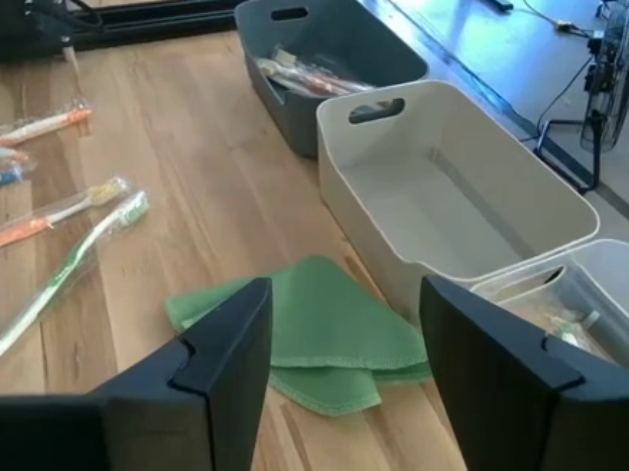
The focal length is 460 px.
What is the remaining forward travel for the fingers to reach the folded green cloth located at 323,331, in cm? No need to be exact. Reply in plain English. Looking down the gripper's axis, the fingertips are behind the folded green cloth located at 323,331 by 16 cm.
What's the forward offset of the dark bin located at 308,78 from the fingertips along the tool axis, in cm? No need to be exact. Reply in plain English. Along the gripper's pointing direction, the dark bin located at 308,78 lies ahead of the fingertips by 43 cm.
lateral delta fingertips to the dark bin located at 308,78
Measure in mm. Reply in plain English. Measured left/right from the fingertips, the dark bin located at 308,78 sits 13 mm to the left.
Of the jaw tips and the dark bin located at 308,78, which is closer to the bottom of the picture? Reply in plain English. The jaw tips are nearer the bottom of the picture than the dark bin located at 308,78.
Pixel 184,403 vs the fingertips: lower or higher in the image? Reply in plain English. In the image, pixel 184,403 appears lower than the fingertips.
